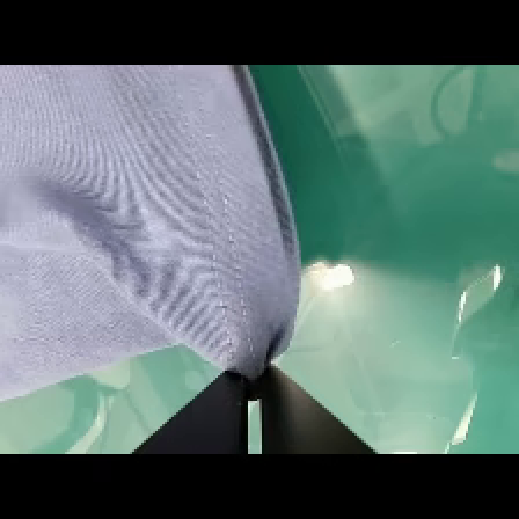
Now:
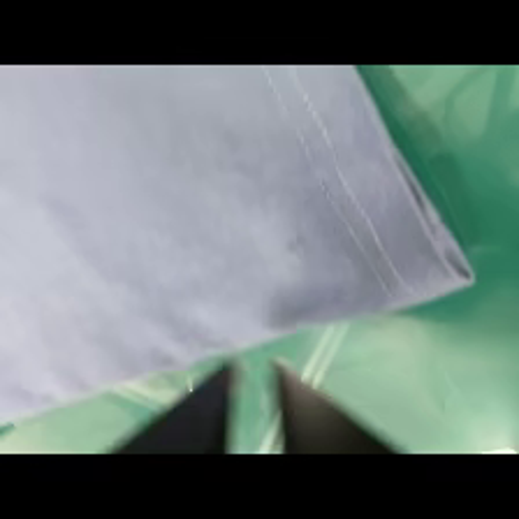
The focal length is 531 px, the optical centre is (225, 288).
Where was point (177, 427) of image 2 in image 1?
on the gripper
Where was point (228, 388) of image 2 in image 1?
on the gripper
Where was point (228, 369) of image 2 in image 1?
on the gripper
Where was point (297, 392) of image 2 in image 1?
on the gripper
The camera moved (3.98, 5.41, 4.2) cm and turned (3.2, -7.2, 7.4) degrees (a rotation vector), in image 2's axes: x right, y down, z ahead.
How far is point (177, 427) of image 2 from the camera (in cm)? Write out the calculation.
Same point in image 1: it moves with the camera, so can't triangulate
Depth ~ 11.9 cm
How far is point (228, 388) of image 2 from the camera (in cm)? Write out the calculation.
Same point in image 1: it moves with the camera, so can't triangulate
Depth ~ 14.1 cm
